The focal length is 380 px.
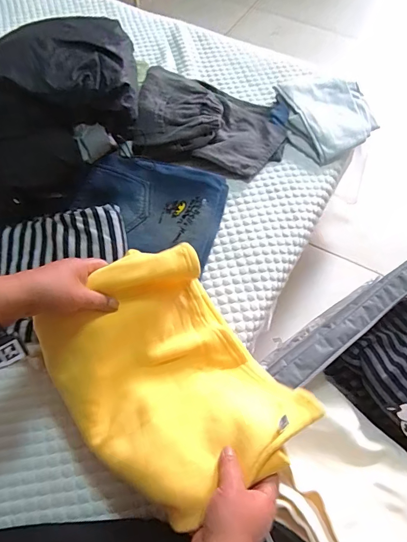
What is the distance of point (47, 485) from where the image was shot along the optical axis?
0.495 m

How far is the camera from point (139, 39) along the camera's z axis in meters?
1.052

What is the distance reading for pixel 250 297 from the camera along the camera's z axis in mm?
647

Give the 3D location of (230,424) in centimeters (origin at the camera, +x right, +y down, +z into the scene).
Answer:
(3.2, 18.7, 45.3)

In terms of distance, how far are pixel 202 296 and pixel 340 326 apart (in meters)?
0.250

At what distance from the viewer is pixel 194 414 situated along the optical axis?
0.480 meters

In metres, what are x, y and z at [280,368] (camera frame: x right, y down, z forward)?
(0.124, 0.158, 0.607)

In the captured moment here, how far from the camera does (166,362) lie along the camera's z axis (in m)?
0.529

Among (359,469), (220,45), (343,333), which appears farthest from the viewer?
(220,45)

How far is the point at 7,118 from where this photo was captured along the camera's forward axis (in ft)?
1.985

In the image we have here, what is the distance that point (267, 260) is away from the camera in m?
0.684

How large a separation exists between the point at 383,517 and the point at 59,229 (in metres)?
0.633

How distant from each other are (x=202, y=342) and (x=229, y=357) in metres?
0.046

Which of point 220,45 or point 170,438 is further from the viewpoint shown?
point 220,45

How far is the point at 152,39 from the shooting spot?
1.028m

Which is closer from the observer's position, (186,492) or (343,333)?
(186,492)

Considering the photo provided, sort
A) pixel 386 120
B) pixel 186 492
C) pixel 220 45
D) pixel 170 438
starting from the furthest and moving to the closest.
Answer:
pixel 386 120, pixel 220 45, pixel 170 438, pixel 186 492

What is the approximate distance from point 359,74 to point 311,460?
1490mm

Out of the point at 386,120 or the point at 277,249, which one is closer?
the point at 277,249

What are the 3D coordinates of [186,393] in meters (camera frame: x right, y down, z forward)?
(-0.023, 0.167, 0.507)

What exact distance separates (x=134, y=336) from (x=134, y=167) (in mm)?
334

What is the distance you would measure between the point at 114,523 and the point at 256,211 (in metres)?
0.549

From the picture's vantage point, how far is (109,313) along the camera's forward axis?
49.5cm
